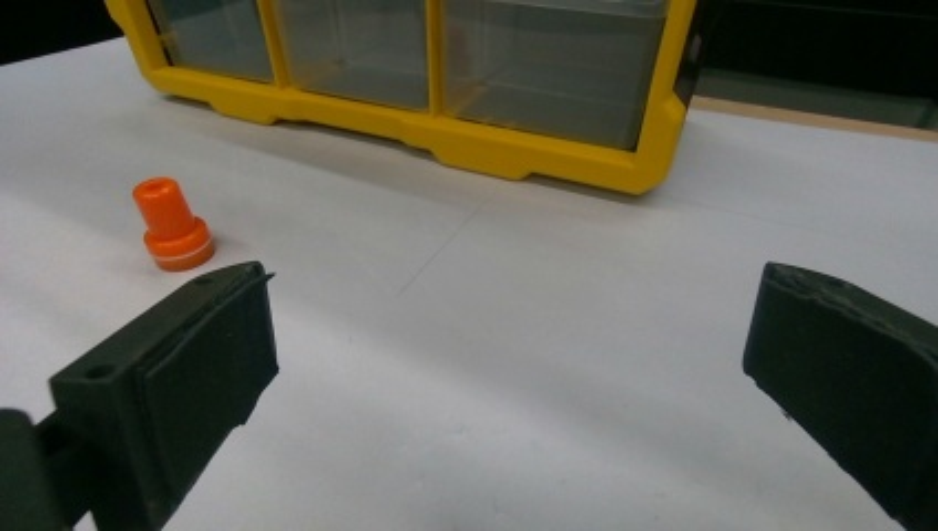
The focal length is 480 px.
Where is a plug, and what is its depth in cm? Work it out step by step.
Location: (171, 228)
Edge pixels: (148, 180), (191, 265)
Size in pixels = sqrt((191 - 148)**2 + (265 - 180)**2) = 95 px
Actual size ~ 3.9 cm
Depth = focal length * actual size / size in pixels = 480 * 3.9 / 95 = 19.7 cm
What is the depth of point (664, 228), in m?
0.246
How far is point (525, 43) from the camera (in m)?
0.243
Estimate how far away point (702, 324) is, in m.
0.193
